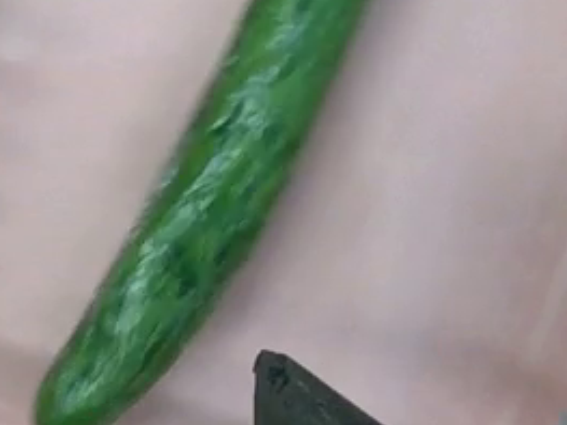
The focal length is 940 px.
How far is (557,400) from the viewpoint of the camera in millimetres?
245

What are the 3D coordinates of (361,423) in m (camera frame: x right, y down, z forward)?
(0.009, 0.025, 0.115)

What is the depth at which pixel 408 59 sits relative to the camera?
0.808 feet

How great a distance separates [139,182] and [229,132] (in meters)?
0.03

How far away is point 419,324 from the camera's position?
253 millimetres

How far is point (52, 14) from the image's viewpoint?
0.23 meters

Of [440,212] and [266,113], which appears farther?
[440,212]

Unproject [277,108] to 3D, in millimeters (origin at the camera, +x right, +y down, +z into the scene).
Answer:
(-2, -23, 217)

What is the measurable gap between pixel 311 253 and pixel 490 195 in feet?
0.15

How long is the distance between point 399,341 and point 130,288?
0.08 m

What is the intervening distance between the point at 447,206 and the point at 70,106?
0.10 metres

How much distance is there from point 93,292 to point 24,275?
0.02 metres

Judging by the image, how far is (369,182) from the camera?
0.812 feet

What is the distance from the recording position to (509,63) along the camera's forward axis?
25.0 centimetres

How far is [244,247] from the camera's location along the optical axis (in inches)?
8.83

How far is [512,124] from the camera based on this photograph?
251 mm

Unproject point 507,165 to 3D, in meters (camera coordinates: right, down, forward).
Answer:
(0.054, -0.011, 0.252)

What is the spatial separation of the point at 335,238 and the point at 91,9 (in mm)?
85

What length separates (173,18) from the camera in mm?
235
